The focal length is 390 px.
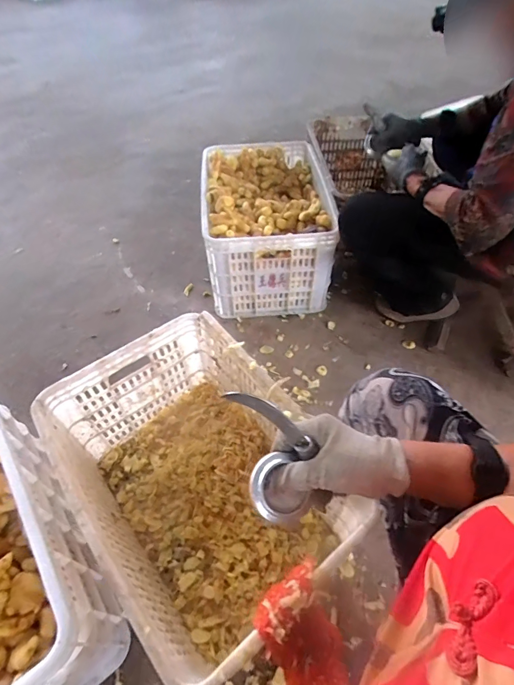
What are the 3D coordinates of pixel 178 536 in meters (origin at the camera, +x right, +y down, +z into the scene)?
(-0.163, 0.405, 0.808)

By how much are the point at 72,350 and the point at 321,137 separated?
3.164ft

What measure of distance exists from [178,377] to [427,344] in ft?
2.15

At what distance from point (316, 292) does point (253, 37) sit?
908 mm

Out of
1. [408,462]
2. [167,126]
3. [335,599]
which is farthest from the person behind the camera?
[167,126]

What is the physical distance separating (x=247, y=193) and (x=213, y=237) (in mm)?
231

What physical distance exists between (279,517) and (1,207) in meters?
1.58

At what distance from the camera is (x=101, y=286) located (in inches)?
49.27

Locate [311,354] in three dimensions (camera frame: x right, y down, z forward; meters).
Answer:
(0.151, 0.033, 1.072)

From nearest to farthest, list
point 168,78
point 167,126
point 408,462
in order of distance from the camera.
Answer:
point 408,462
point 167,126
point 168,78

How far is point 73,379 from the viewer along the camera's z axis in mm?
711

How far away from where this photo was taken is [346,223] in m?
0.90

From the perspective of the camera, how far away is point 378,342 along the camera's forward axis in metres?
1.08

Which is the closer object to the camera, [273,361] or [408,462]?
[408,462]

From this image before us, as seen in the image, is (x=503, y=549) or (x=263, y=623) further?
(x=263, y=623)

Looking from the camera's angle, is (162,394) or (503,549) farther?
(162,394)

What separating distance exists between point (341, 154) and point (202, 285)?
597 mm

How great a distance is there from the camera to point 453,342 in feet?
3.26

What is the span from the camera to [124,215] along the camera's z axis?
140.7cm

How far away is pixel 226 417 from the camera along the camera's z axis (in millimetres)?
892

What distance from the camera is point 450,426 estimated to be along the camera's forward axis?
1.439 feet

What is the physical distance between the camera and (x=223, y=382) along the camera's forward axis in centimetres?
90.6

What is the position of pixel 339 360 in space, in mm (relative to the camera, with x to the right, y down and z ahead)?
(224, 49, 1059)
